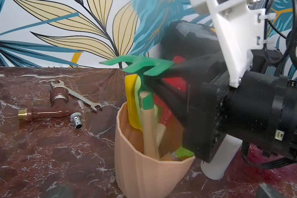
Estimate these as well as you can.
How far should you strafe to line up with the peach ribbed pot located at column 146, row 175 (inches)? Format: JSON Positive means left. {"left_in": 0.8}
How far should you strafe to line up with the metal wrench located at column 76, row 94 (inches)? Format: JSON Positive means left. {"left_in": 8.4}
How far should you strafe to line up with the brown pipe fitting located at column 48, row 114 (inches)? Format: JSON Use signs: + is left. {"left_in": 9.2}
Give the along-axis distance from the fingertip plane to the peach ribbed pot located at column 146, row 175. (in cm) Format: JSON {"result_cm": 11.7}
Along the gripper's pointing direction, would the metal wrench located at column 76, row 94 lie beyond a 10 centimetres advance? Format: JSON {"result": true}
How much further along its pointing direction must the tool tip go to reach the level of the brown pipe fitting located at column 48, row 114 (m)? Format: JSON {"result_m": 0.263}
